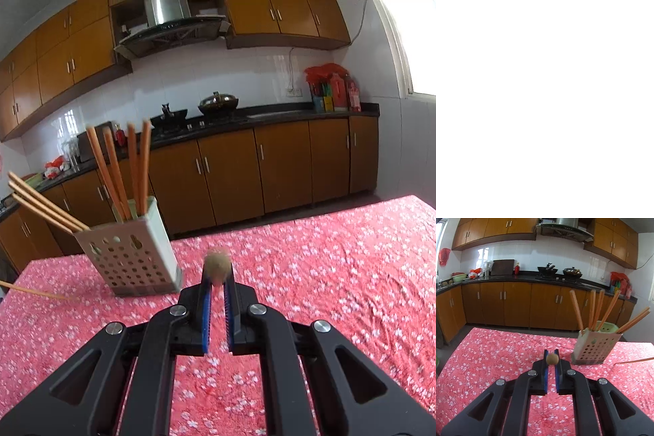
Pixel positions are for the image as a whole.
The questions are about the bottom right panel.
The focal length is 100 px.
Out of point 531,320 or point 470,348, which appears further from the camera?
point 531,320

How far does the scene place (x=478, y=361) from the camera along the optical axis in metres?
0.27

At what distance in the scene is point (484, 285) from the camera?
116.1 centimetres

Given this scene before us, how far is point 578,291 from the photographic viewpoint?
1297mm

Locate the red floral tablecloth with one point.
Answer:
(492, 352)

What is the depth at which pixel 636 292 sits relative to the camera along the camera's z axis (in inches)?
52.72

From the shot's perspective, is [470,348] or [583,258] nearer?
[470,348]

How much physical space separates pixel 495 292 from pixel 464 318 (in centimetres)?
77.2

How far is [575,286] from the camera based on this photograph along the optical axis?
49.69 inches

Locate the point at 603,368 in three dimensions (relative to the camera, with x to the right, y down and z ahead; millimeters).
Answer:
(210, 151, 308)

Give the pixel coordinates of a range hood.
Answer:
[565,228]

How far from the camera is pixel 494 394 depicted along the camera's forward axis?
0.173ft

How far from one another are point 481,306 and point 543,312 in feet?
3.10

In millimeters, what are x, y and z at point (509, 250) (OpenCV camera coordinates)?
(-663, -1354, 1384)

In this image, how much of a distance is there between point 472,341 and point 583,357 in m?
0.42

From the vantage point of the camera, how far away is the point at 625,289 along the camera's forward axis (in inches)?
56.01

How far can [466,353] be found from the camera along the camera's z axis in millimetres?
280

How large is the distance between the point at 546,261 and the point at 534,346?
5.521ft

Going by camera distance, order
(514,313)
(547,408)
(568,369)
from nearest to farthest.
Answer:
(568,369), (547,408), (514,313)
